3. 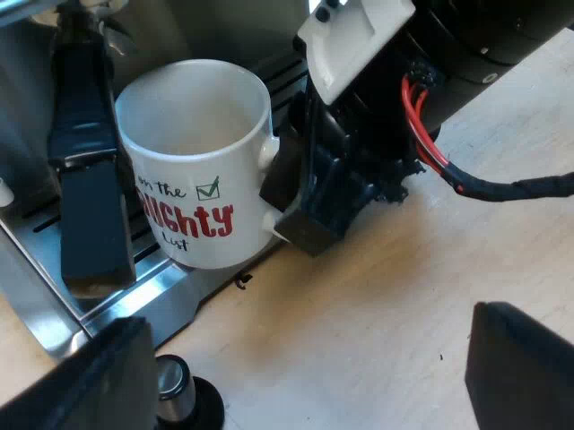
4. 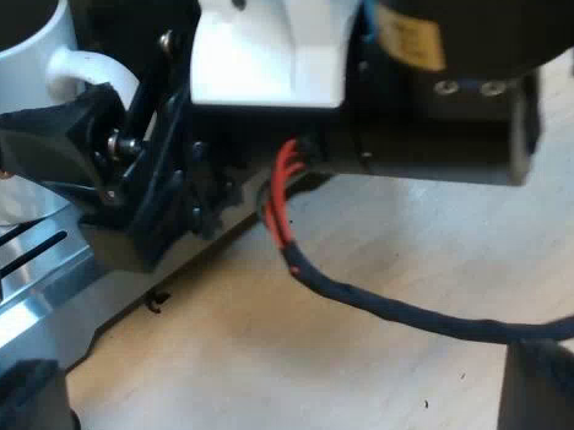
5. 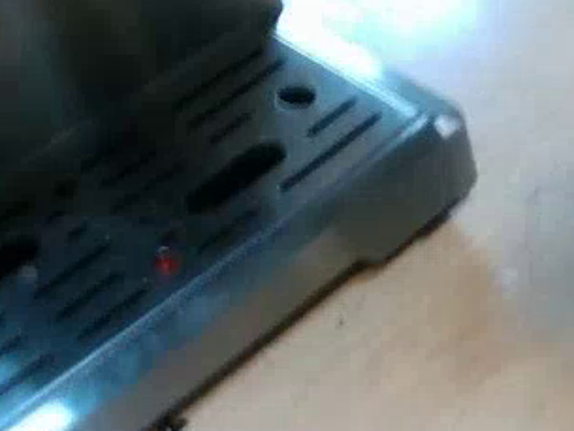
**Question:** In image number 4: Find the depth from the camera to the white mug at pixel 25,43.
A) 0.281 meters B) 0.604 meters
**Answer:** A

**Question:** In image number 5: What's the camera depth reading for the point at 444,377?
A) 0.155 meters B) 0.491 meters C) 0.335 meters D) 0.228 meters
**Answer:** B

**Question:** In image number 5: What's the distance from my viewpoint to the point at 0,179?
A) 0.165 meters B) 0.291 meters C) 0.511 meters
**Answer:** C

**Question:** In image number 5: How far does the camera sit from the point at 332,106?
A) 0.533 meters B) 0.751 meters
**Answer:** A

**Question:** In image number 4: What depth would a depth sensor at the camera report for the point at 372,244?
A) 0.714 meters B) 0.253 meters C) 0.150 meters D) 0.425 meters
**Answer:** D

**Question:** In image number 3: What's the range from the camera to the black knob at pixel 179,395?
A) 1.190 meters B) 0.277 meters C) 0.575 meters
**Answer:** B

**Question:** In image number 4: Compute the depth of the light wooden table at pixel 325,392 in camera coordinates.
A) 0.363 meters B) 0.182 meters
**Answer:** A

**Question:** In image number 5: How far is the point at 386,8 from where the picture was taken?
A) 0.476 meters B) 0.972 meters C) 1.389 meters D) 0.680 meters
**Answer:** D

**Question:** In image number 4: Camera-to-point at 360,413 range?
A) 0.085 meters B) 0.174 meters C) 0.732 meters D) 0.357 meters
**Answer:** D

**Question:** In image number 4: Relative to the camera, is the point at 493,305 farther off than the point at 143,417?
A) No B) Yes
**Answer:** B

